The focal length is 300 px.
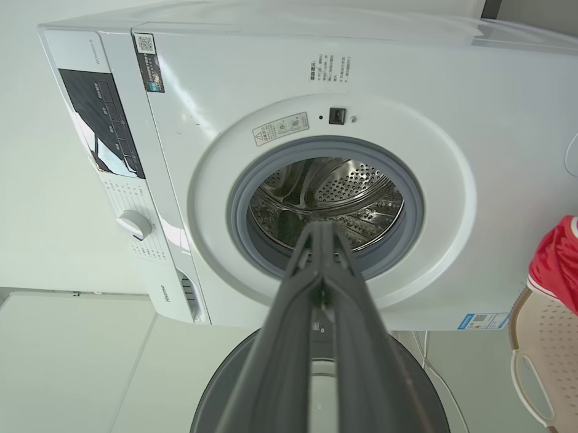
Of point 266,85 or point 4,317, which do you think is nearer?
point 266,85

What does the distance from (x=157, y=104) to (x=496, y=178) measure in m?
0.487

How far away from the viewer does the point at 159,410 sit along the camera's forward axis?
1.125 metres

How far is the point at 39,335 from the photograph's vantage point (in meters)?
1.404

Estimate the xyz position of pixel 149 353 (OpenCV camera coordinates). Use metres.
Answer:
(-0.567, 0.559, 1.288)

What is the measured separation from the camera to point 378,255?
0.609m

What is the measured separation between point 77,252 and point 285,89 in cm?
135.5

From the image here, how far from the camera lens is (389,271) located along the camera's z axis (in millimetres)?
601

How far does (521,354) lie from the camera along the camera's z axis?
1.554 ft

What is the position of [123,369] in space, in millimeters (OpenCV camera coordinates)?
(-652, 606, 1246)

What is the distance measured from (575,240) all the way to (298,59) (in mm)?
429

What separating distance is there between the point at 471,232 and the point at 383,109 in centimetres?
27.4

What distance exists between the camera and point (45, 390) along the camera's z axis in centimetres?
121.1

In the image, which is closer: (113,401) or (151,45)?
(151,45)

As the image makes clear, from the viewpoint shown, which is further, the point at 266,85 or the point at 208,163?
the point at 208,163

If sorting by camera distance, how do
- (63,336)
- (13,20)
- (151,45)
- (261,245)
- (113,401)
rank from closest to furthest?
(151,45) < (261,245) < (13,20) < (113,401) < (63,336)

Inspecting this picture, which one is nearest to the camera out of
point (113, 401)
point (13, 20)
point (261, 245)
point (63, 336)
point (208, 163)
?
point (208, 163)

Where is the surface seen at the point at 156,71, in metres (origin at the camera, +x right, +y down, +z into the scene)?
(-0.157, -0.173, 0.372)

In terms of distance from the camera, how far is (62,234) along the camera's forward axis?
1289 mm

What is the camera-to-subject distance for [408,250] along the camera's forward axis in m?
0.561

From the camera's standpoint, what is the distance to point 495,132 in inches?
15.21

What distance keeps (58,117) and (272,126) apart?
2.964ft

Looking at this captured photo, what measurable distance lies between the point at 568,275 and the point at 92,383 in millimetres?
1525
